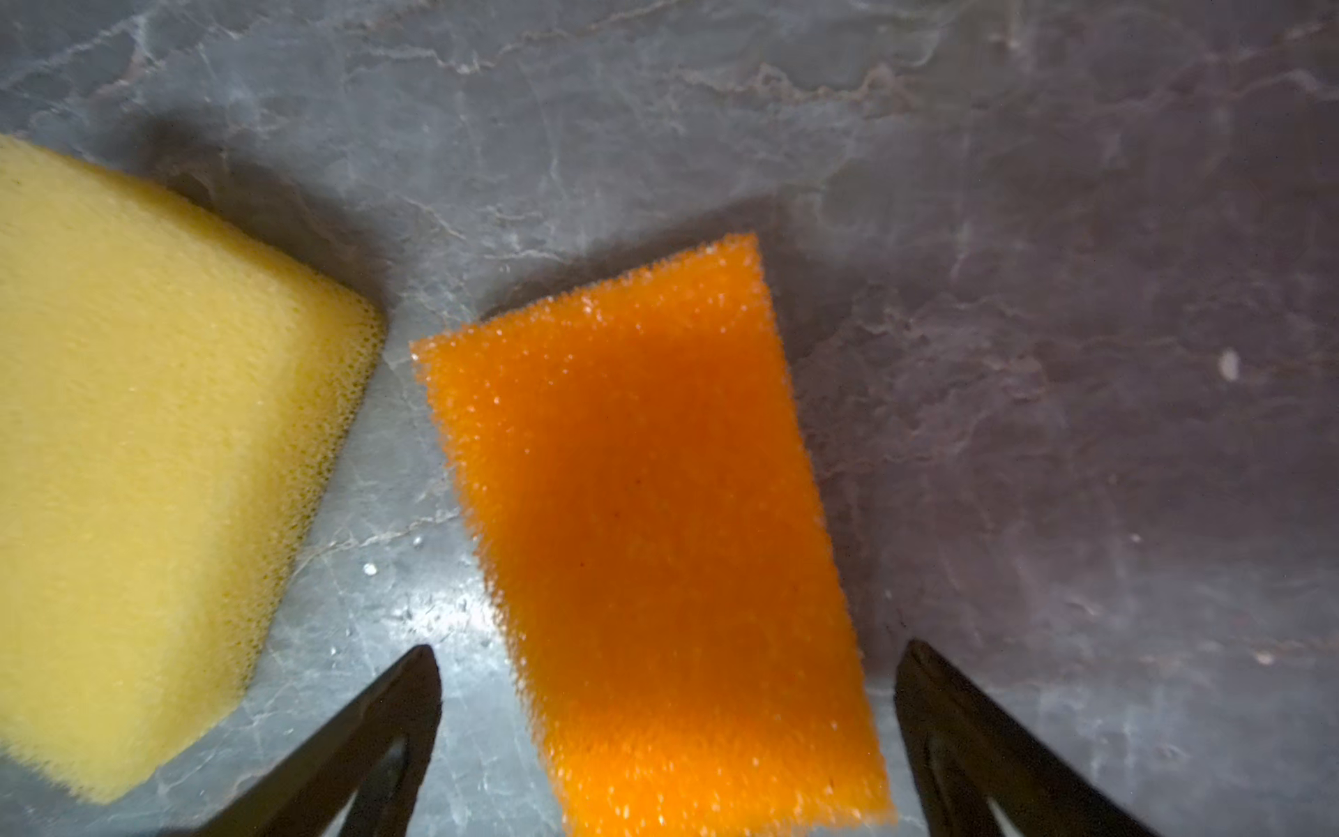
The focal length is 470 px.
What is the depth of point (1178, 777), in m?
0.113
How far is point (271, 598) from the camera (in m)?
0.116
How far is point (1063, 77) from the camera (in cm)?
9.8
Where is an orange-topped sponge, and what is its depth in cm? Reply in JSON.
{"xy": [644, 520], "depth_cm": 9.7}
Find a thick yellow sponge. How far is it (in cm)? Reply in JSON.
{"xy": [158, 450], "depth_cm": 9.0}
